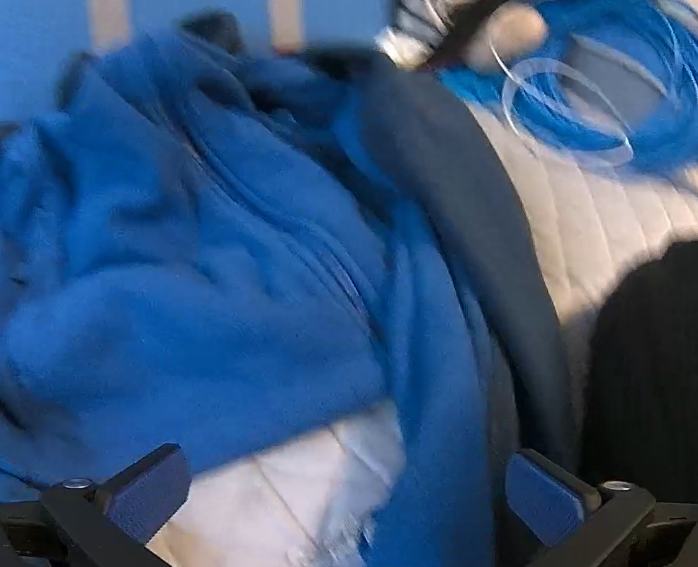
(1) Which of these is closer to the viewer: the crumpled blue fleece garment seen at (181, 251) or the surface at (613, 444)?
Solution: It's the surface at (613, 444).
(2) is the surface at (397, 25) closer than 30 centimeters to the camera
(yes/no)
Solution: no
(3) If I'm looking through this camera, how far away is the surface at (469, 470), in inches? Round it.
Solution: Roughly 9 inches.
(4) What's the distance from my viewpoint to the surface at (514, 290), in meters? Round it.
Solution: 0.31 meters from the camera.
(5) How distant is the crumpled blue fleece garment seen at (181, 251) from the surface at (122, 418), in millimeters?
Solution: Roughly 132 millimeters in a straight line.
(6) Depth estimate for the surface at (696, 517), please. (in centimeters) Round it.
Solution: Estimated at 8 centimeters.
